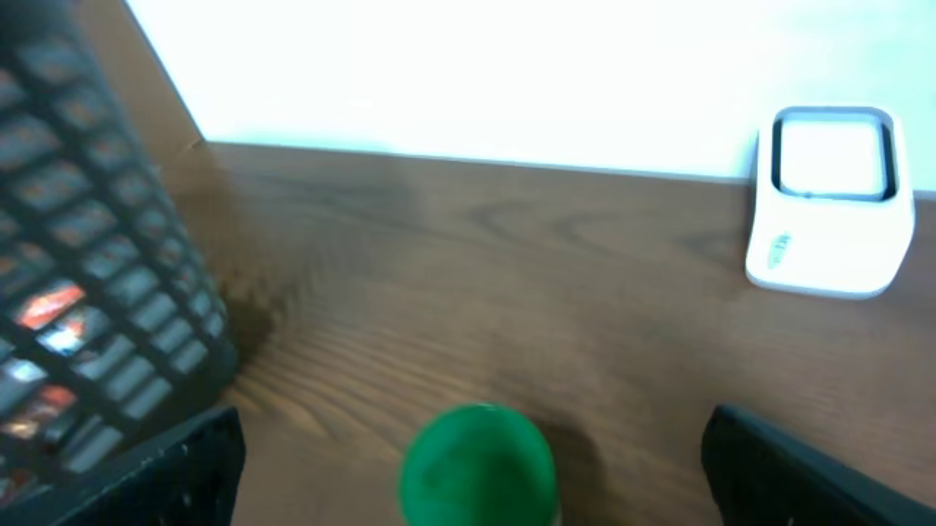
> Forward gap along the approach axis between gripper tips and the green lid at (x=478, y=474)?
Roughly 0.064 m ahead of the tips.
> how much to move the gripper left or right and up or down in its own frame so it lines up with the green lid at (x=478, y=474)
Shift 0.003 m right and 0.089 m down.
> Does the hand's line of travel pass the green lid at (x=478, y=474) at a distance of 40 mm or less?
no
